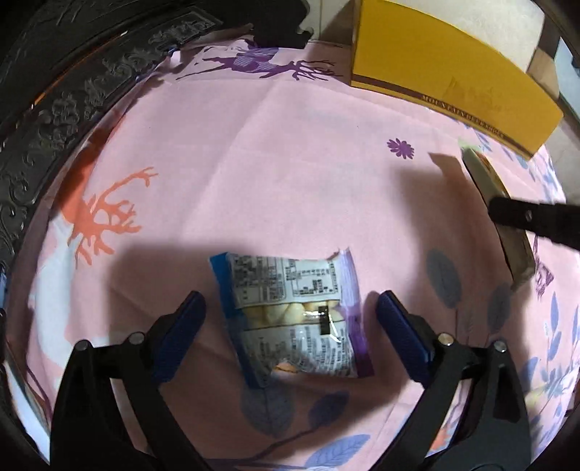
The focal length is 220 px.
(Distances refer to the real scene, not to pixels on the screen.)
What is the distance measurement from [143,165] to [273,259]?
15.3 centimetres

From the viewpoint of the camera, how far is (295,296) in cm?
9.6

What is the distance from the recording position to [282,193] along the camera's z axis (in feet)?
0.474

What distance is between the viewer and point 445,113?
0.198m

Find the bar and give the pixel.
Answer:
[486,181]

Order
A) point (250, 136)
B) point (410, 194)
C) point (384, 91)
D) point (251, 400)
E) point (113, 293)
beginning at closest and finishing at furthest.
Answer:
point (251, 400), point (113, 293), point (410, 194), point (250, 136), point (384, 91)

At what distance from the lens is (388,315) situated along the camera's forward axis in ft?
0.309

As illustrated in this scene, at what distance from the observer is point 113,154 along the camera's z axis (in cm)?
16.8

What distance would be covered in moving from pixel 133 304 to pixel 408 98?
0.328 metres

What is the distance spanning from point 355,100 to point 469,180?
141mm

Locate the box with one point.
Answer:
(446,69)

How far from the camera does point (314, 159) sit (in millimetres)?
158

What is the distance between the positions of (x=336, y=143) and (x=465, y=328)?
0.549 feet

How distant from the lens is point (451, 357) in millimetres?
54

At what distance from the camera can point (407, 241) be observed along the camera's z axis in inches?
5.04

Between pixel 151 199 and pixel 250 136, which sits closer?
pixel 151 199

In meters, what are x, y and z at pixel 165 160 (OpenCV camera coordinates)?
(-0.106, -0.059, 0.163)

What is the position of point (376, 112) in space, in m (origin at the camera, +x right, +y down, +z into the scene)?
(0.088, -0.119, 0.190)

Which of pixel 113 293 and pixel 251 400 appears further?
pixel 113 293
